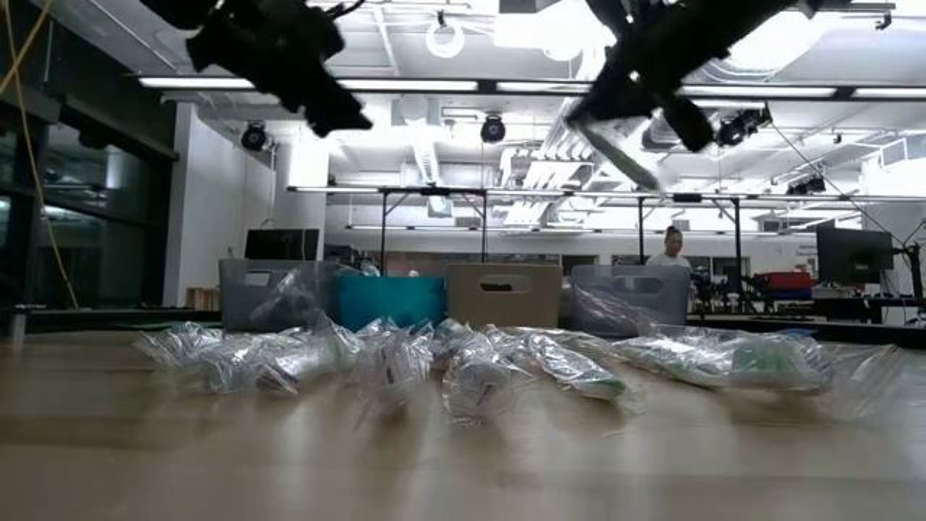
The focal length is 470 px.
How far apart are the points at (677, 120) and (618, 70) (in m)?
0.095
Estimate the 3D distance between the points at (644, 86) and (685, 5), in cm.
7.1
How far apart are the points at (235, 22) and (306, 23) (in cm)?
8.6
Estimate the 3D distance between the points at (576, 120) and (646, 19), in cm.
10.7
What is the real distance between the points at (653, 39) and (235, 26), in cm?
44.6
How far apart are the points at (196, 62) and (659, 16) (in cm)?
49.6
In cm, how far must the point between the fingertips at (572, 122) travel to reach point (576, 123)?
0.9
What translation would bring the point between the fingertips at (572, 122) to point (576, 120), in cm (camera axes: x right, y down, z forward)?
0.2, 0.1, -1.0
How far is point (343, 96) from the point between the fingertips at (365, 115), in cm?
3.5
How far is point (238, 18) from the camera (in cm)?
56.1
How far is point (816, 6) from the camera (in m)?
0.362
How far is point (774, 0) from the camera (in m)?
0.374
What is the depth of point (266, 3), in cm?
55.9
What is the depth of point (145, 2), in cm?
51.4
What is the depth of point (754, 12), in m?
0.380
